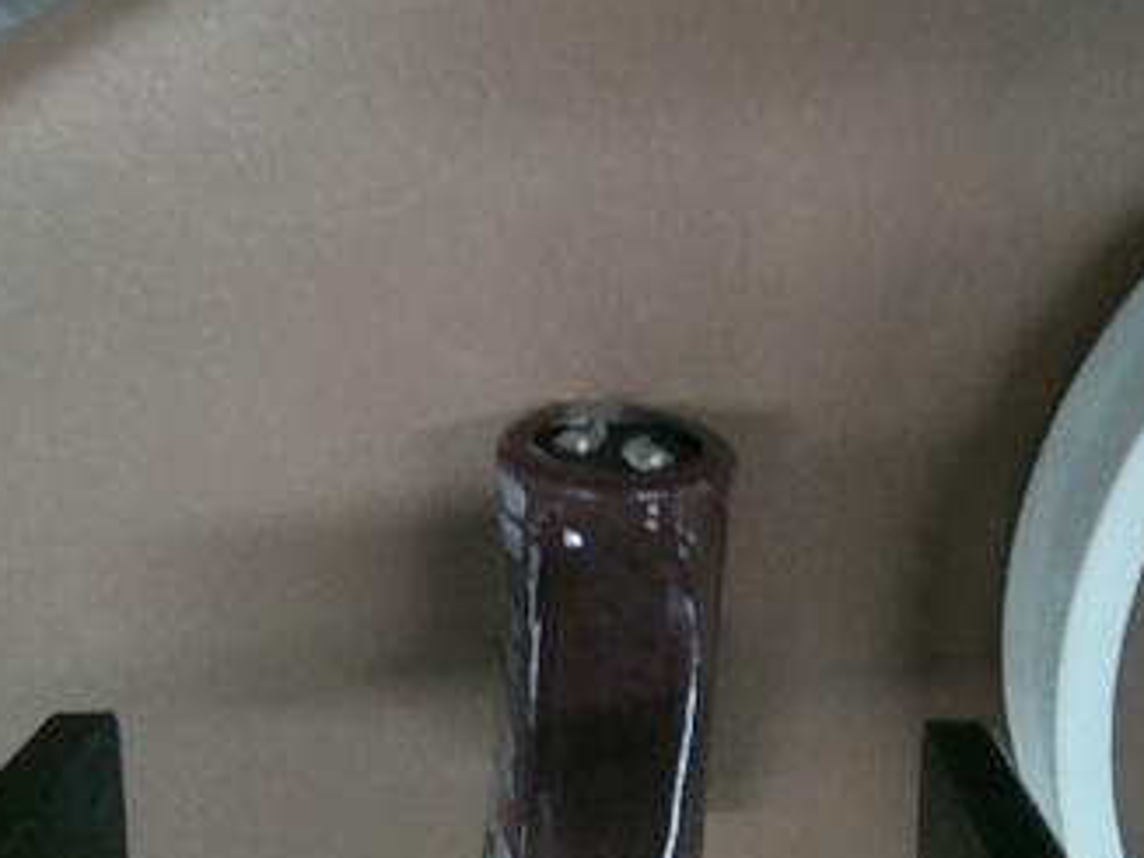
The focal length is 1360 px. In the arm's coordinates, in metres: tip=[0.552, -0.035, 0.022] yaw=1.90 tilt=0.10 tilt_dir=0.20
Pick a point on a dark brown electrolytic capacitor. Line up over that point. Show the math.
Dark brown electrolytic capacitor: at (603, 674)
Spot straight below the gripper: (522, 778)
Offset right in the picture ≈ 0.010 m
Offset up in the picture ≈ 0.014 m
Picture right, in the arm's axes = (cos(yaw), sin(yaw)) = (cos(1.90), sin(1.90)) = (-0.323, 0.946)
Picture up, in the arm's axes = (-sin(yaw), cos(yaw)) = (-0.946, -0.323)
Move = offset right * picture right + offset up * picture up = 0.010 * (-0.323, 0.946) + 0.014 * (-0.946, -0.323) = (-0.016, 0.005) m
Goal = tip + move = (0.552, -0.035) + (-0.016, 0.005) = (0.536, -0.030) m
Distance to move = sqrt((-0.016)^2 + 0.005^2) = 0.017 m
Already lined up (within 0.02 m)? 0.017 < 0.02, so yes
